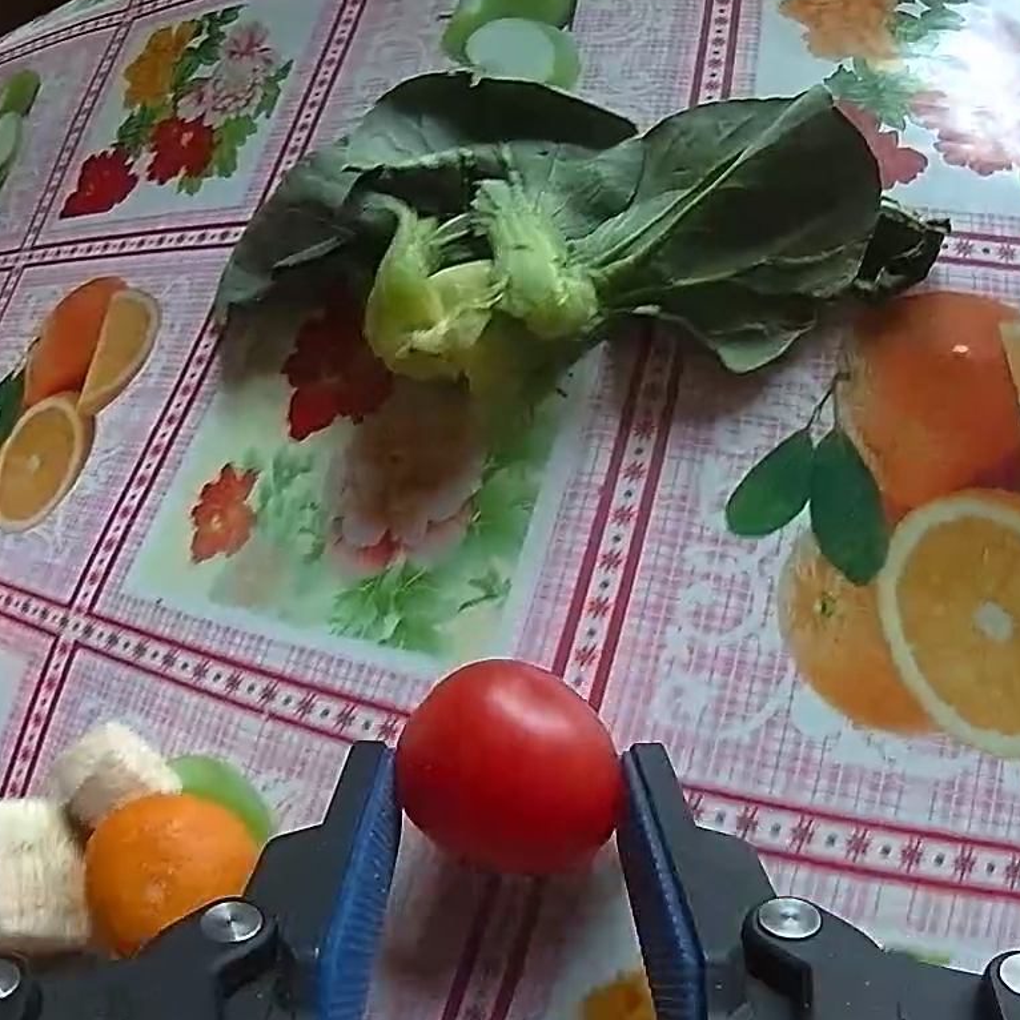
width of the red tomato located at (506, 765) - 33 mm
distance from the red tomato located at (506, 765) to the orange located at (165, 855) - 62 mm
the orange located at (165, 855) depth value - 121 mm
